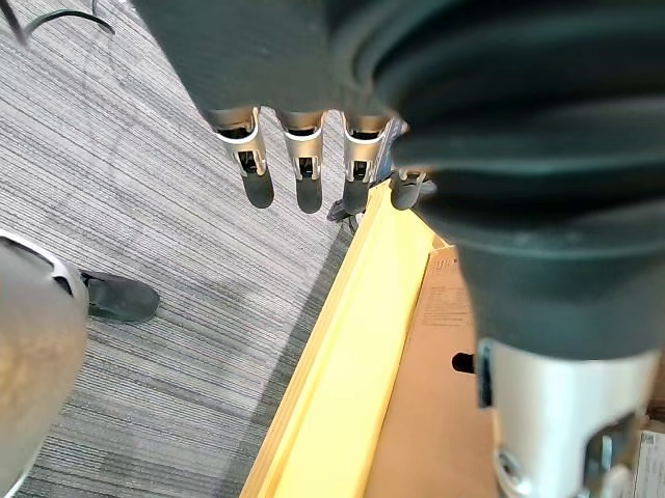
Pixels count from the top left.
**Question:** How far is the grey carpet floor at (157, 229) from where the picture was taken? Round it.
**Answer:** About 0.53 meters.

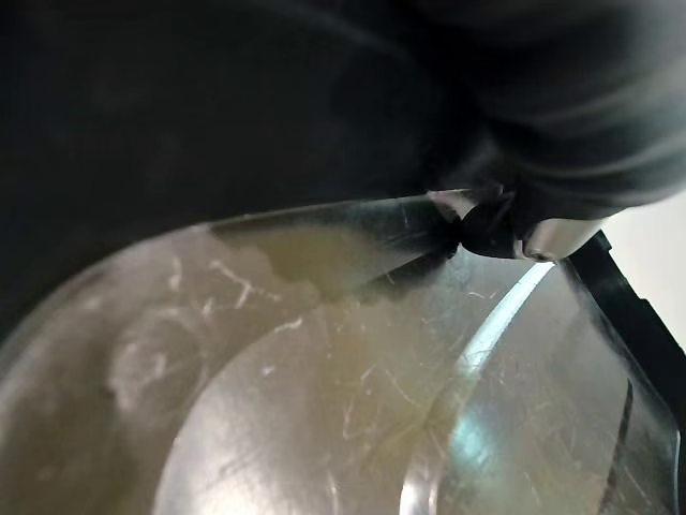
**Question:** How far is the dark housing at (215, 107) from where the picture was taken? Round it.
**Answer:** About 0.06 meters.

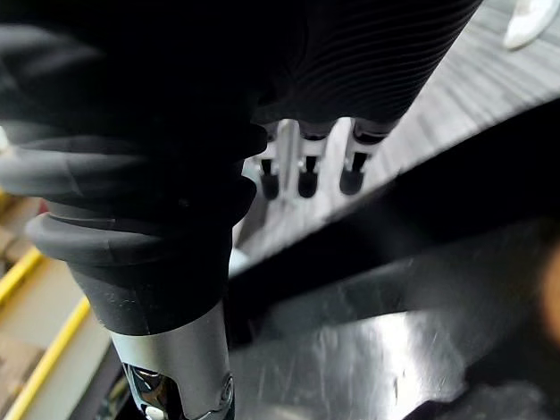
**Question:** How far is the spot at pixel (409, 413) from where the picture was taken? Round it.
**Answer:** About 0.08 meters.

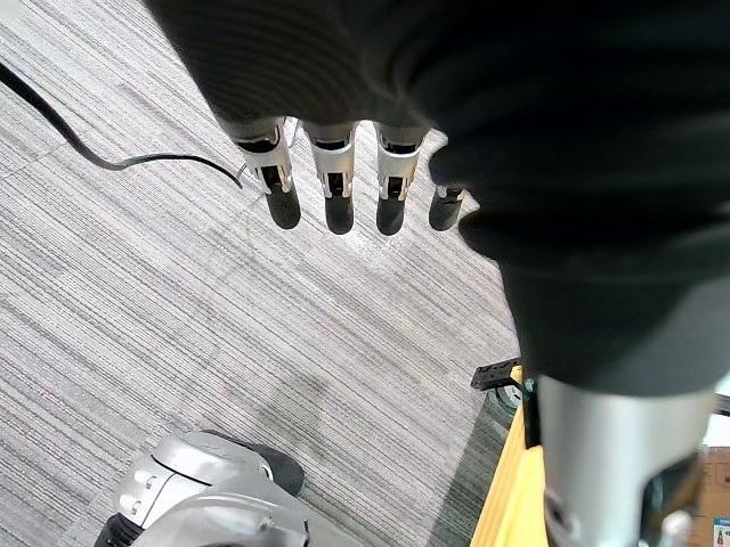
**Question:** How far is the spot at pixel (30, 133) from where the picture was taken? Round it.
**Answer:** About 0.58 meters.

